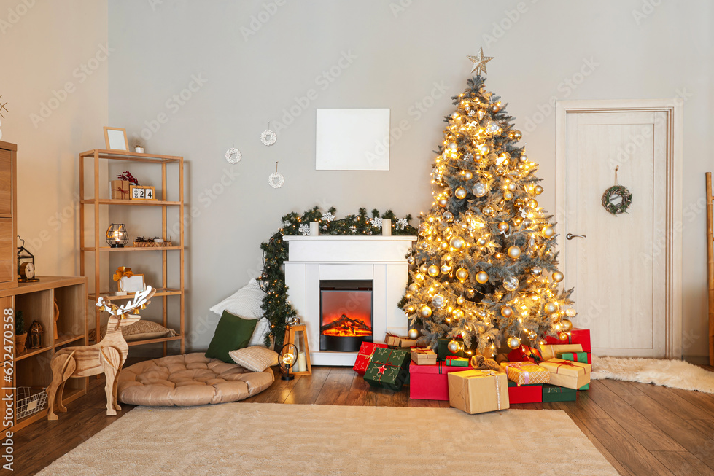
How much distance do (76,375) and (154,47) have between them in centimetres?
332

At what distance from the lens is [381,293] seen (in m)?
4.05

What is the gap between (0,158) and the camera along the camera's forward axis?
267 centimetres

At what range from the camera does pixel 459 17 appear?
14.3 ft

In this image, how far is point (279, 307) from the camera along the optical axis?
4002mm

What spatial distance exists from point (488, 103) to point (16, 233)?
3554 millimetres

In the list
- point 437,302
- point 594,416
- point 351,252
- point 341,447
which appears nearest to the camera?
point 341,447

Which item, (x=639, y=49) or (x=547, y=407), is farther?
(x=639, y=49)

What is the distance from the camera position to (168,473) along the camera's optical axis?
7.14 feet

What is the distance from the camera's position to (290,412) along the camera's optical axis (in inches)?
116

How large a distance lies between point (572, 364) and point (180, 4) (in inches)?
194

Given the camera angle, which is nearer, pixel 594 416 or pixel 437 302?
pixel 594 416

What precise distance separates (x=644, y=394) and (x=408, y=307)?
6.11 feet

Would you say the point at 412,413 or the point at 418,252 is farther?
the point at 418,252

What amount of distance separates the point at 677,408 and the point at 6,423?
4.26 metres

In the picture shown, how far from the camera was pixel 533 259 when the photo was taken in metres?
3.51

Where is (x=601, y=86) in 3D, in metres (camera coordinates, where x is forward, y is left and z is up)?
(4.30, -2.36, 1.46)

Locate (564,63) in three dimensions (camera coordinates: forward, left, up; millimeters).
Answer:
(4321, -2017, 1691)

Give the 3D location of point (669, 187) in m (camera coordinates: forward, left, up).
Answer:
(4.28, -3.01, 0.48)

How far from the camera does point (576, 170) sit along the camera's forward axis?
4409 mm

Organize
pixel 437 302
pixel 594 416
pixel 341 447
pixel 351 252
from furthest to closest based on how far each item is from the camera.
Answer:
pixel 351 252, pixel 437 302, pixel 594 416, pixel 341 447

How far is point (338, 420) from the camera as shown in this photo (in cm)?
282

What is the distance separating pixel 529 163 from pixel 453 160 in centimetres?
63
